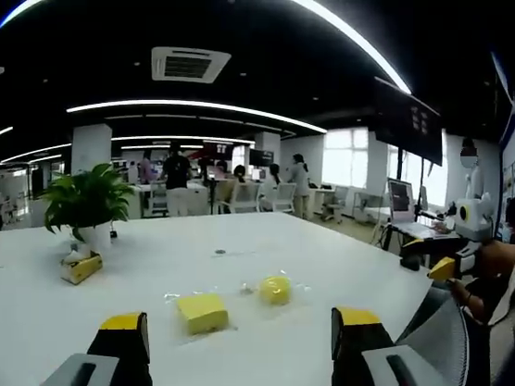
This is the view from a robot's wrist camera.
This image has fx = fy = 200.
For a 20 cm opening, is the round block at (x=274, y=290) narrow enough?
yes
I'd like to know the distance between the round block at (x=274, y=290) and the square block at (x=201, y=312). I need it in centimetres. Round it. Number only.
18
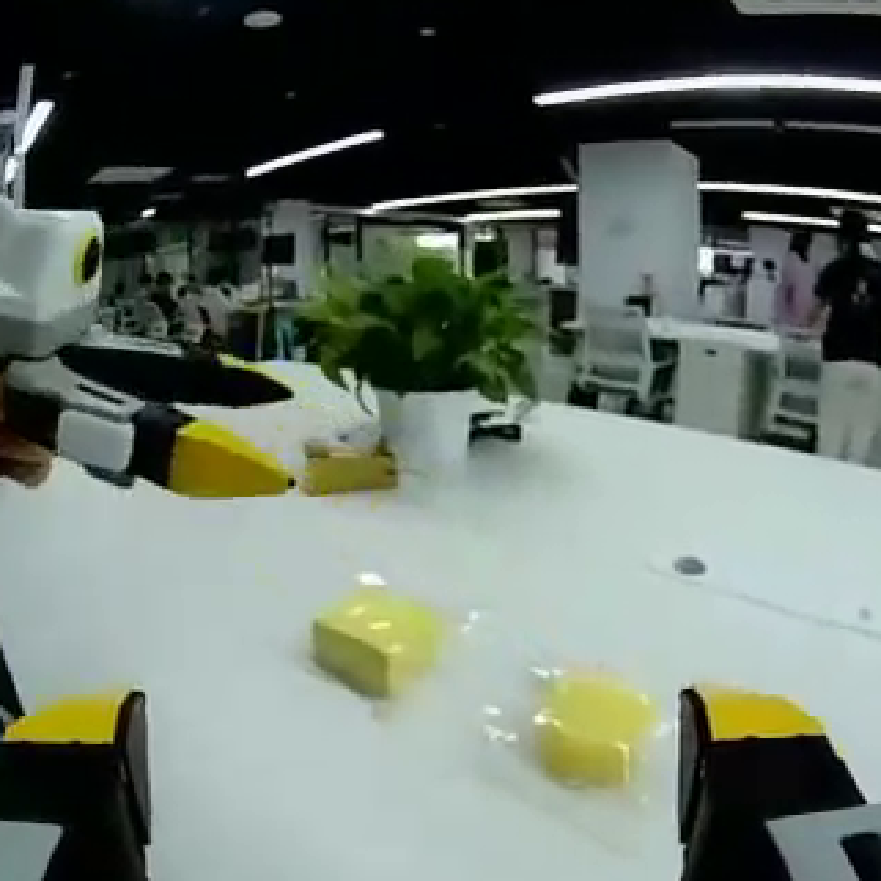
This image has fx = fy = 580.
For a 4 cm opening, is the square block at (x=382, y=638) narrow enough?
no
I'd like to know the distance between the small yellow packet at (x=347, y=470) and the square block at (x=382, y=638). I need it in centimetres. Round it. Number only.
41
